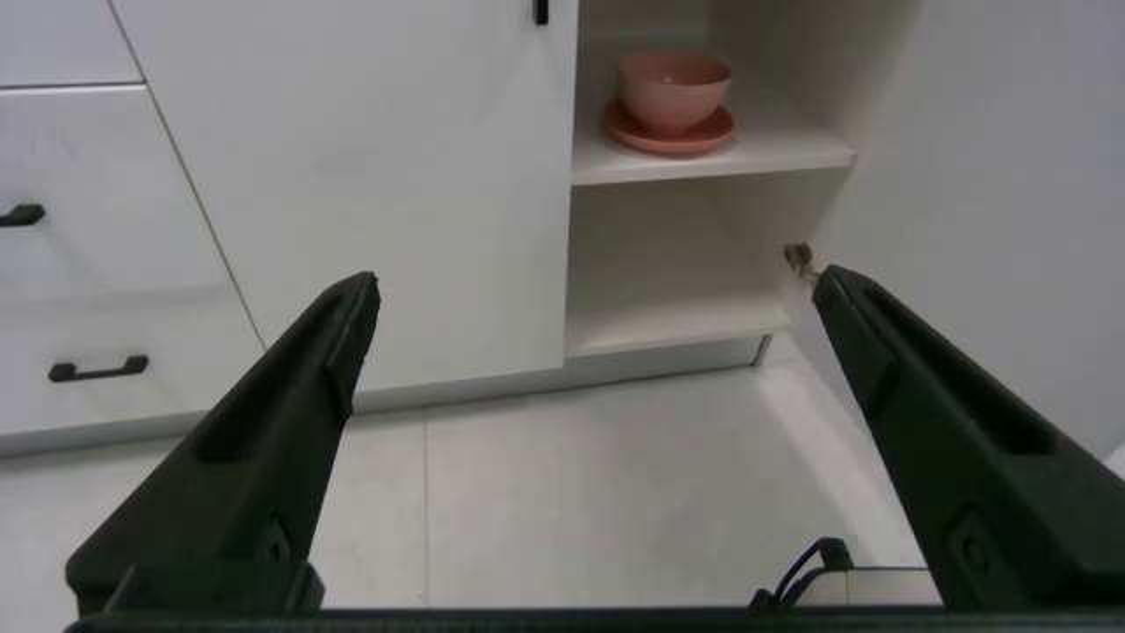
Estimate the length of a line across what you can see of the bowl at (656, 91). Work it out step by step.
True span ≈ 12.2 cm
Opposite edges: (619, 91), (725, 91)
Span in pixels = 725 - 619 = 106 px
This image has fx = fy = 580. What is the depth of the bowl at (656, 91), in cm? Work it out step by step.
Depth = focal length * true span / span in pixels = 580 * 12.2 / 106 = 66.8 cm
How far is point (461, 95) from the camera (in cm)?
54.1
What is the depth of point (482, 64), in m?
0.526
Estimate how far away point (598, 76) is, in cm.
84.5
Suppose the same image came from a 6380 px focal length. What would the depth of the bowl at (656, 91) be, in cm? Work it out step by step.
Depth = focal length * true span / span in pixels = 6380 * 12.2 / 106 = 734.3 cm
